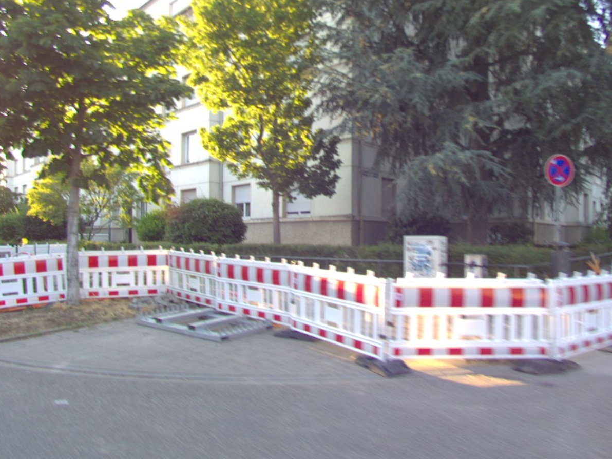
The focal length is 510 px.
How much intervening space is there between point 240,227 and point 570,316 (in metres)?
13.8

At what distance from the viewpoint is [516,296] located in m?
6.38

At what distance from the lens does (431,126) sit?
13.7 metres

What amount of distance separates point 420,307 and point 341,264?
5.72 meters

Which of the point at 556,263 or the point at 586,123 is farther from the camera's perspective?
the point at 586,123

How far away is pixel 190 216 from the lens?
718 inches

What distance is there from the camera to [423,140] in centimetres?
1634

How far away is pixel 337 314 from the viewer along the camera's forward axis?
1111 centimetres

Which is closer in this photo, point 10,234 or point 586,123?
point 586,123

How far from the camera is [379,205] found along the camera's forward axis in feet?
70.6

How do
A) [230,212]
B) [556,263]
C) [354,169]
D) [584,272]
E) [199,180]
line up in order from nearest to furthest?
[584,272] < [556,263] < [230,212] < [354,169] < [199,180]

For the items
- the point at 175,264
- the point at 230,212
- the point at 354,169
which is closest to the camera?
the point at 175,264

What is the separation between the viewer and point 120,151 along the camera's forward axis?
10.4 metres

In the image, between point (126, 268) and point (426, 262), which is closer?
point (426, 262)

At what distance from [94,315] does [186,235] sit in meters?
8.53

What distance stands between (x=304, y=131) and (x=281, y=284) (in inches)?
309

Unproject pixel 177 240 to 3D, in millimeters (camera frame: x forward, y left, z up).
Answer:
(18258, 4576, -369)

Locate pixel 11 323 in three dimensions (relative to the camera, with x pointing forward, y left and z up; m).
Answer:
(9.04, 5.19, -1.60)

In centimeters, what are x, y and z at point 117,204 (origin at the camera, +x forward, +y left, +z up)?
(3137, 1152, 150)

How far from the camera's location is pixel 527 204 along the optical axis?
1684 cm

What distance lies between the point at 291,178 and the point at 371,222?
5.16 meters

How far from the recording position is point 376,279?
12926mm

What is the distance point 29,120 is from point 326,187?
30.7 feet
